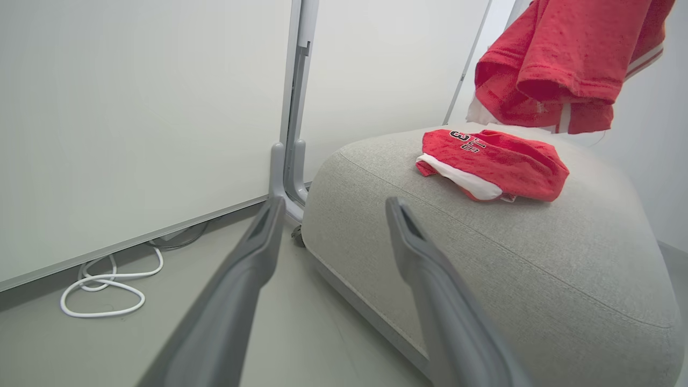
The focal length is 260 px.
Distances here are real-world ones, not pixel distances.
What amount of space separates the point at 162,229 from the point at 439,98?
4.209 ft

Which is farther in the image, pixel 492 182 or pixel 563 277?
pixel 492 182

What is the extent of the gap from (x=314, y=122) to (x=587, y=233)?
0.662 m

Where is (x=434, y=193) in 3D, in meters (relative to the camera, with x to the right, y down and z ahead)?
(0.134, 0.013, 0.387)

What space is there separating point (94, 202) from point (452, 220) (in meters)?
0.614

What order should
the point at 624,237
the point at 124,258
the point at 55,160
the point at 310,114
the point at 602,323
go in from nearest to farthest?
the point at 602,323 → the point at 624,237 → the point at 55,160 → the point at 124,258 → the point at 310,114

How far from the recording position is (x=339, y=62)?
2.461ft

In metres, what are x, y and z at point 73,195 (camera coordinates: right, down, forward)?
(-0.468, 0.019, 0.435)

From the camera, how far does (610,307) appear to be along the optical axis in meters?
0.261

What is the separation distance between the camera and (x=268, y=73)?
60.8cm

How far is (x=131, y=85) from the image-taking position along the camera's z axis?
43.1 cm

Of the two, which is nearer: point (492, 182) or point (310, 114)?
point (492, 182)

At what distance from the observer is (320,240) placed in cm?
52.6

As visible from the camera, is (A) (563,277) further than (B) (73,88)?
No

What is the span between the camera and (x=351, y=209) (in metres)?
0.450

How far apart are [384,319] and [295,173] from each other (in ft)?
1.639

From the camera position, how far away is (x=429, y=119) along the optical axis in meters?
1.351

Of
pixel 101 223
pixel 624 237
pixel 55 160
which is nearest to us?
pixel 624 237

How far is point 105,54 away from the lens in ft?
1.271

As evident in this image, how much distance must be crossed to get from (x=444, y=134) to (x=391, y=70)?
59.3 centimetres

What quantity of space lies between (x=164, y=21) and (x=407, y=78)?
0.828 meters

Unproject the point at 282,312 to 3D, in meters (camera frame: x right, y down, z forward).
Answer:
(-0.127, 0.271, 0.552)

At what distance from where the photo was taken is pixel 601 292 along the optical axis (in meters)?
0.270
